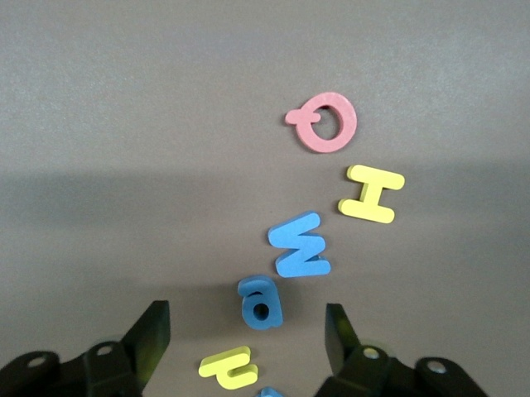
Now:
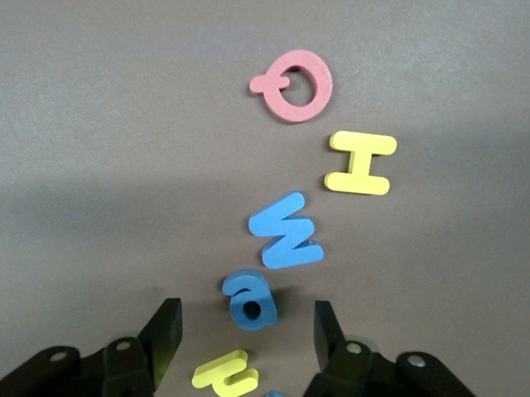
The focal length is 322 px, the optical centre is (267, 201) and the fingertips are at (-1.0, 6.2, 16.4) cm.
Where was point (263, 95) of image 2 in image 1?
[296, 126]
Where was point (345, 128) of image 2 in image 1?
[362, 162]
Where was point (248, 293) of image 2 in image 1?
[260, 296]
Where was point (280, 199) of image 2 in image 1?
[298, 217]
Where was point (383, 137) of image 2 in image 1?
[394, 174]
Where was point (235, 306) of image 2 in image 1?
[246, 306]
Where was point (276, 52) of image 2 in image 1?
[311, 90]
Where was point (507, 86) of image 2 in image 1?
[501, 143]
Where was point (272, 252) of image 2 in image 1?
[285, 262]
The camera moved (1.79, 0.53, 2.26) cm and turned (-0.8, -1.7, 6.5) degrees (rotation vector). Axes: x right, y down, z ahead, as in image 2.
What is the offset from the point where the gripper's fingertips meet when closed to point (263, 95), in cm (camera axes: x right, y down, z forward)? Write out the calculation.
Same point in image 1: (296, 126)
Lens distortion: small
Corrected for the turn = (296, 126) rotated by (0.8, 1.7, -6.5) degrees = (297, 118)
Parallax in x = 297 − 263 = 34 px
Pixels from centre = 297 − 267 = 30 px
Depth = (focal length × move right − pixels from centre × move ahead) / parallax = (322 × 1.79 − 30 × 2.26) / 34 = (576.38 − 67.8) / 34 = 508.58 / 34 = 15.0 cm
Right of the camera = (x − centre x) × depth / focal length = (263 − 267) × 15.0 / 322 = -0.2 cm
Down from the camera = (y − centre y) × depth / focal length = (95 − 201) × 15.0 / 322 = -4.9 cm
Offset = (right, down, depth) − fingertips = (-0.2, -4.9, 15.0) − (-1.0, 6.2, 16.4) = (0.8, -11.1, -1.4) cm
Between the fingers? no
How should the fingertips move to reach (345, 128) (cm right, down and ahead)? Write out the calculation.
Same point in image 1: (362, 162)
Lens distortion: small
Corrected for the turn = (362, 162) rotated by (0.8, 1.7, -6.5) degrees = (367, 146)
Parallax in x = 367 − 345 = 22 px
Pixels from centre = 367 − 267 = 100 px
Depth = (focal length × move right − pixels from centre × move ahead) / parallax = (322 × 1.79 − 100 × 2.26) / 22 = (576.38 − 226) / 22 = 350.38 / 22 = 15.9 cm
Right of the camera = (x − centre x) × depth / focal length = (345 − 267) × 15.9 / 322 = 3.9 cm
Down from the camera = (y − centre y) × depth / focal length = (128 − 201) × 15.9 / 322 = -3.6 cm
Offset = (right, down, depth) − fingertips = (3.9, -3.6, 15.9) − (-1.0, 6.2, 16.4) = (4.9, -9.8, -0.5) cm
Between the fingers? no
